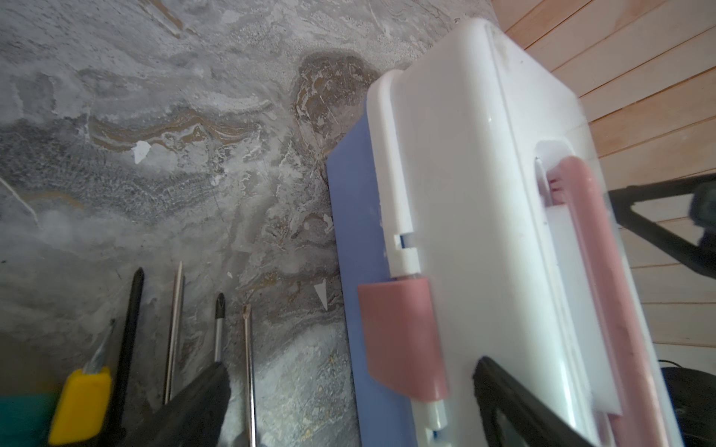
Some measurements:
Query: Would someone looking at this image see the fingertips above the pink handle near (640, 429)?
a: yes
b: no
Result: a
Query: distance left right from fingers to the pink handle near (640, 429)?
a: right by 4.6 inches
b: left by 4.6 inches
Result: a
